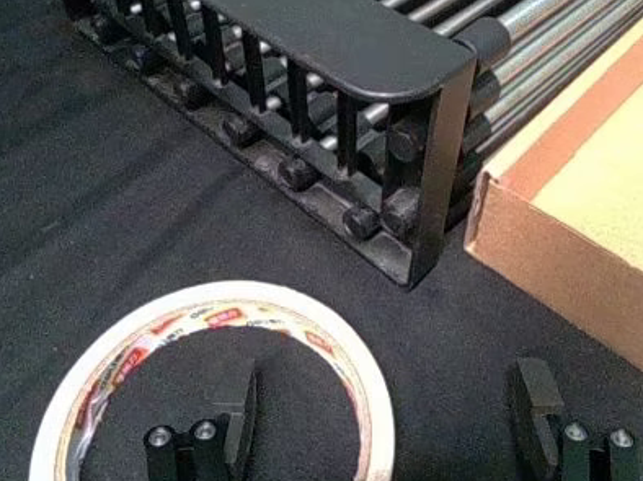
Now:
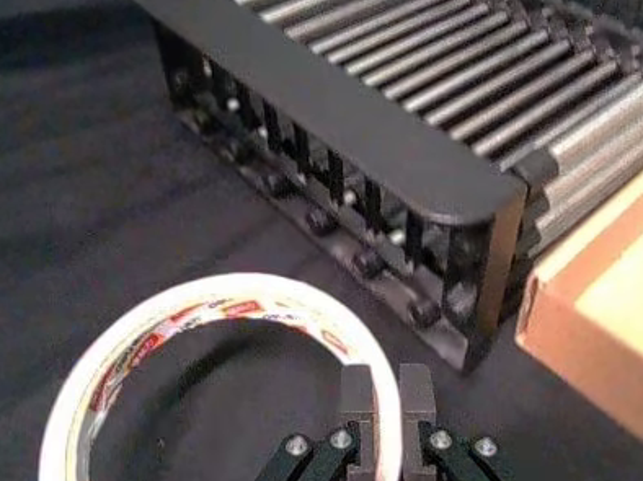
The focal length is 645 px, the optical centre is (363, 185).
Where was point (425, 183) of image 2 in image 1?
[354, 56]
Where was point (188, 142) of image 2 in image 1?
[86, 54]
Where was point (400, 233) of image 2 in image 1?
[332, 139]
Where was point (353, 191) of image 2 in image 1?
[277, 96]
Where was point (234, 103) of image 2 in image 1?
[137, 6]
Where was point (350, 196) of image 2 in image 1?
[273, 102]
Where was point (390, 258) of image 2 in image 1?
[322, 165]
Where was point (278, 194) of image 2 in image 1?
[192, 104]
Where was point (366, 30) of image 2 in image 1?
out of view
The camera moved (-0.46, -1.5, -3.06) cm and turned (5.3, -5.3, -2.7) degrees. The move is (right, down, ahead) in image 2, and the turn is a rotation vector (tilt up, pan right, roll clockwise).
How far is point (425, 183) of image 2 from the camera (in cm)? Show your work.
Match in image 1: (354, 56)
Lens distortion: small
With the camera's turn undone = (354, 56) rotated by (-5.3, 5.3, 2.7) degrees = (418, 118)
Disparity in y = 118 - 183 = -65 px
Pixels from centre = 118 - 185 = -67 px
Depth = (focal length · move down - pixels from centre · move ahead) / disparity = (645 · (-1.5) - (-67) · (-3.06)) / (-65) = (-967.5 - 205.02) / (-65) = -1172.52 / (-65) = 18.0 cm
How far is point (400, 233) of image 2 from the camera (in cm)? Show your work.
Match in image 1: (332, 139)
Lens distortion: small
With the camera's turn undone = (332, 139) rotated by (-5.3, 5.3, 2.7) degrees = (393, 199)
Disparity in y = 199 - 233 = -34 px
Pixels from centre = 199 - 185 = 14 px
Depth = (focal length · move down - pixels from centre · move ahead) / disparity = (645 · (-1.5) - 14 · (-3.06)) / (-34) = (-967.5 - (-42.84)) / (-34) = -924.66 / (-34) = 27.2 cm
